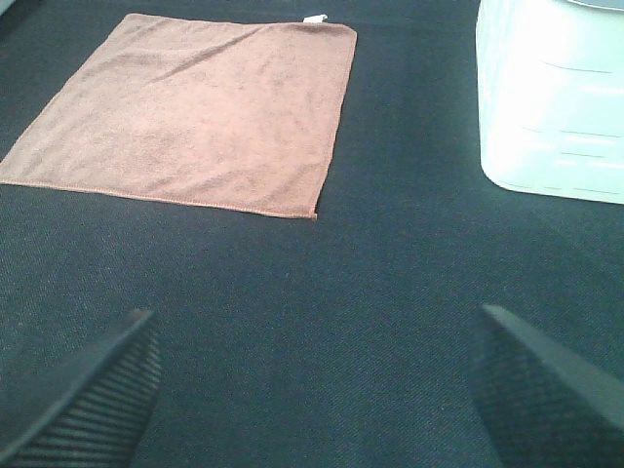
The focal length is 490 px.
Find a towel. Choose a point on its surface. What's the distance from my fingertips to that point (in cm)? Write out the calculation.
Where the fingertips would meet: pixel (313, 343), depth ≈ 12.0 cm
Towel: pixel (187, 112), depth ≈ 54.6 cm
Ahead = object depth - fingertip depth = 54.6 - 12.0 = 42.6 cm
Right of the fingertips ≈ -13.9 cm
Down from the fingertips ≈ -14.8 cm
Straight-line distance = √(ahead² + right² + down²) = √(42.6² + (-13.9)² + (-14.8)²) = 47.2 cm
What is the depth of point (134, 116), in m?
0.542
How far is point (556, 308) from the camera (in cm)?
38.9
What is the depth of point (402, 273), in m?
0.411
